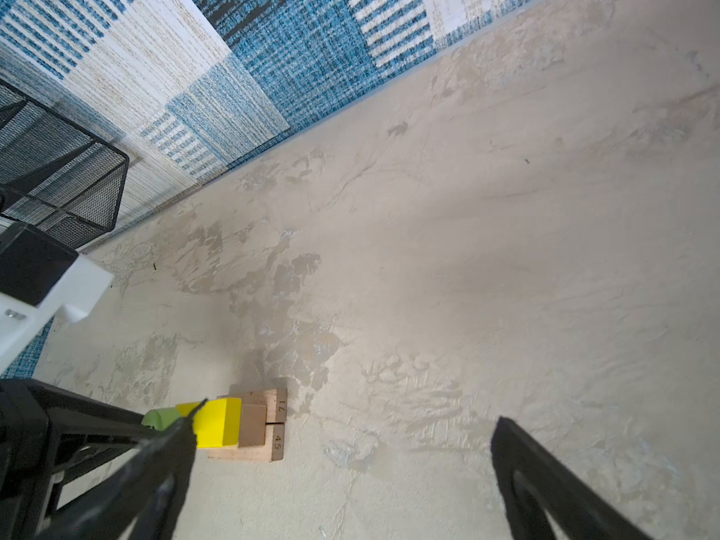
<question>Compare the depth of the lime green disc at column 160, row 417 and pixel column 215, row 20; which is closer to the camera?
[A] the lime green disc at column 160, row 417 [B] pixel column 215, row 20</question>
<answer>A</answer>
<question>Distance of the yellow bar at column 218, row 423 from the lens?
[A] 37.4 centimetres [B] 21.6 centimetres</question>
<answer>B</answer>
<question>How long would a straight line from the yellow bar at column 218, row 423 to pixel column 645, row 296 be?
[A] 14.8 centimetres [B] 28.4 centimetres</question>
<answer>B</answer>
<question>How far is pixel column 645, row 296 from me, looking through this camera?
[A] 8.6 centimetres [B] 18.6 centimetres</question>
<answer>B</answer>
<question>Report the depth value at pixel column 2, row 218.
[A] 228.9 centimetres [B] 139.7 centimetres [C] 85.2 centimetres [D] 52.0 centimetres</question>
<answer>D</answer>
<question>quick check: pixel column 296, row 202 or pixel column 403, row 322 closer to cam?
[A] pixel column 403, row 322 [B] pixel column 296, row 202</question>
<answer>A</answer>
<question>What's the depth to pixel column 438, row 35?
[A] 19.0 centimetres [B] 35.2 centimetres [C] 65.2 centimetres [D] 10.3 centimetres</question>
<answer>B</answer>
